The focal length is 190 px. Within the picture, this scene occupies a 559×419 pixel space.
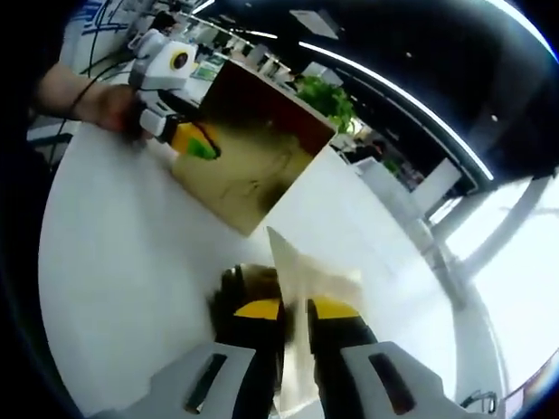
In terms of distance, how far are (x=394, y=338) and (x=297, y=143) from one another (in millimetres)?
350

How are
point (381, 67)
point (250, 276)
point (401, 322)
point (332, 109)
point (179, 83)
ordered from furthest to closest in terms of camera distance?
point (381, 67)
point (332, 109)
point (401, 322)
point (179, 83)
point (250, 276)

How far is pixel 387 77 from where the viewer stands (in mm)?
2927

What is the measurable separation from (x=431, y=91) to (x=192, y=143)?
4005 millimetres

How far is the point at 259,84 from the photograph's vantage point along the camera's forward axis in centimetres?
14.0

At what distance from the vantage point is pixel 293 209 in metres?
0.340

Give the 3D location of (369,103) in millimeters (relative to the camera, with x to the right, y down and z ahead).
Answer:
(2333, -2842, 4133)

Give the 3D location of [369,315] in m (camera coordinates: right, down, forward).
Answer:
(0.140, 0.169, 0.248)

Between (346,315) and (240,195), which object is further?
(240,195)

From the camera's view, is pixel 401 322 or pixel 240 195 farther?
pixel 401 322

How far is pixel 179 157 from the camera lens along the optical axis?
0.647ft

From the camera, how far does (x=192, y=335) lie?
11.4cm

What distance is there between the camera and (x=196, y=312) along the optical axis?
0.131 m

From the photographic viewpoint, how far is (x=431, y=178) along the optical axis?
388.1 cm

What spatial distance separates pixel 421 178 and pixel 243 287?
18.097 feet

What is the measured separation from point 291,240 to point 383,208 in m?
0.809

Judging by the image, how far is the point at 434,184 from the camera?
151.32 inches

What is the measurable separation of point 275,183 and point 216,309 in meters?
0.127

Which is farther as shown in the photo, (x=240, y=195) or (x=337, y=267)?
(x=337, y=267)

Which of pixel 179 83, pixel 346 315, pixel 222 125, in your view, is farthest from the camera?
pixel 179 83

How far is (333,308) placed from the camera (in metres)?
0.092

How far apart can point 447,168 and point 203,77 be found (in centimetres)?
557.0

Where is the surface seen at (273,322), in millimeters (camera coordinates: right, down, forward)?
(-4, 53, 79)
